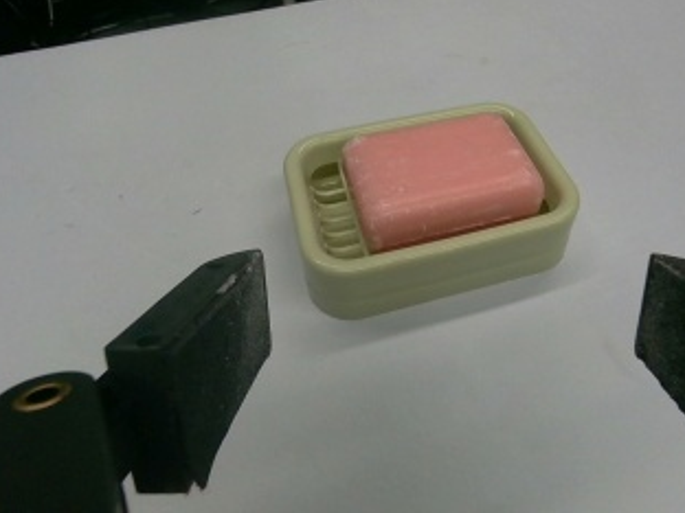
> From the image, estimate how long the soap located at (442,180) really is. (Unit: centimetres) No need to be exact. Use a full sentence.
In the real world, the longest dimension of the soap located at (442,180) is about 8 cm.
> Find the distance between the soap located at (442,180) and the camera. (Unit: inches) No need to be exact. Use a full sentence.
Measured from the camera, the soap located at (442,180) is 8 in away.
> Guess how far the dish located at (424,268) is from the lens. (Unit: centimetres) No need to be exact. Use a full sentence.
In camera coordinates, the dish located at (424,268) has a depth of 19 cm.
